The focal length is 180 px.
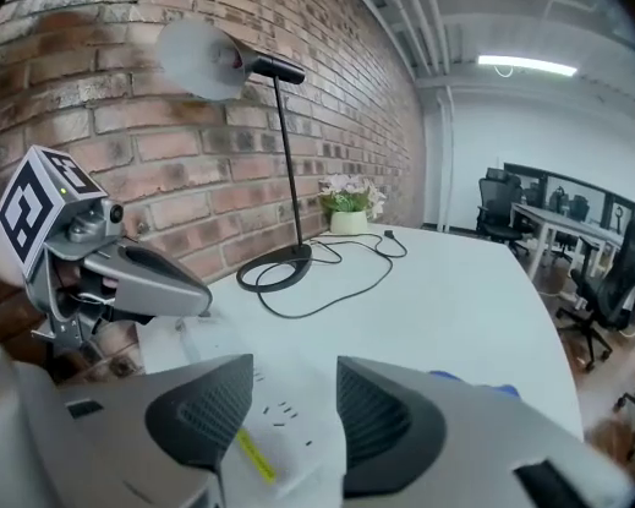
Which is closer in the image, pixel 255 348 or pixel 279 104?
pixel 255 348

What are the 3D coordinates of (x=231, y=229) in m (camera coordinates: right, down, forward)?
(-0.187, -0.055, 0.378)

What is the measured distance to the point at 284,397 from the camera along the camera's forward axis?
14.5 centimetres

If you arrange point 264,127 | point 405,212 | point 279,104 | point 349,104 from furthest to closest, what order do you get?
point 405,212 > point 349,104 > point 264,127 > point 279,104

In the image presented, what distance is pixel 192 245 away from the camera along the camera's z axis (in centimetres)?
31.1

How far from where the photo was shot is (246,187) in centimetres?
38.8

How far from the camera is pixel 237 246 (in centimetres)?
39.8

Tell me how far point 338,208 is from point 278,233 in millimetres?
228

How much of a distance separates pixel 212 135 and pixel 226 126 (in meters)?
0.04

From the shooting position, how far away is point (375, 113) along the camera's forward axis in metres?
0.91

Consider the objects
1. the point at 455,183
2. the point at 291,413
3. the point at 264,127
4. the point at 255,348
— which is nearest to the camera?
the point at 291,413

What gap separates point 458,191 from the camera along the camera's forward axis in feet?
9.17

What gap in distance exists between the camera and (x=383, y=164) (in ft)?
3.62

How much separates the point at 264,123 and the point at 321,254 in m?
0.36

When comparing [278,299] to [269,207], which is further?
[269,207]

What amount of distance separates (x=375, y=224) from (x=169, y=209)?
0.66 meters

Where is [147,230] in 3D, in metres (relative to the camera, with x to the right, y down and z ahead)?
(-0.286, -0.043, 0.237)

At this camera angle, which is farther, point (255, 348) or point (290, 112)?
point (290, 112)

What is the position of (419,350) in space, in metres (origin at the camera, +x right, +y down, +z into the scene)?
(0.120, 0.110, 0.187)

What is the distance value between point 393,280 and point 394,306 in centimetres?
7.8

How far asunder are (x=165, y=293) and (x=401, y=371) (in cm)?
16.1

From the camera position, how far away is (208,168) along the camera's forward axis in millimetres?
308

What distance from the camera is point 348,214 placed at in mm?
593
